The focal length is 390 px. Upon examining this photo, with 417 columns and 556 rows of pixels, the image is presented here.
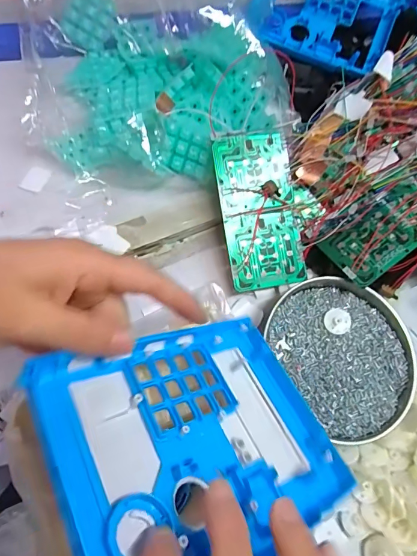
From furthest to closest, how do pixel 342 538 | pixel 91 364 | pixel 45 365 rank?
1. pixel 342 538
2. pixel 91 364
3. pixel 45 365

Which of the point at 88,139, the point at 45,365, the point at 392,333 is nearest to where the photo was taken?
the point at 45,365

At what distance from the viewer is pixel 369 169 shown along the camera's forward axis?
1.198 ft

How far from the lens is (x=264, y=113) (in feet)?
1.369

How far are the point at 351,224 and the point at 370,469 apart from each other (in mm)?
206

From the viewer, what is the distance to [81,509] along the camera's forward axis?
18.0 centimetres

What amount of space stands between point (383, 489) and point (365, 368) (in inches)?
3.69

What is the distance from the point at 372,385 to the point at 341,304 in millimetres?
75

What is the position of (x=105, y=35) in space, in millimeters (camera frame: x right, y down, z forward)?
(-116, -274, 440)

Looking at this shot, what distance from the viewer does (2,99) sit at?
42.7 centimetres

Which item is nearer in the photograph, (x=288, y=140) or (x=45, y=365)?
(x=45, y=365)

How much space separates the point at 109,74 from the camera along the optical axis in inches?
16.17

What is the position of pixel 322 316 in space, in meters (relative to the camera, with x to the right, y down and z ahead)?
(0.105, 0.035, 0.358)

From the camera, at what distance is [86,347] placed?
207 millimetres

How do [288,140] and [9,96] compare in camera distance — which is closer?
[288,140]

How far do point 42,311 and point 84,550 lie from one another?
4.33 inches

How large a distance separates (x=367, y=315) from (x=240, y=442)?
0.191 m

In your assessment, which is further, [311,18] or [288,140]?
[311,18]

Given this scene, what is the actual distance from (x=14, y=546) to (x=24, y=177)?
0.306 metres

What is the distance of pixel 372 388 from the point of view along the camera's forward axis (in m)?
0.337

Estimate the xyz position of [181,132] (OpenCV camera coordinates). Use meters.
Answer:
(-0.026, -0.141, 0.379)

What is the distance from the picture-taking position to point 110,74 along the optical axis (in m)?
0.412

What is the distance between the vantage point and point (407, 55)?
360mm
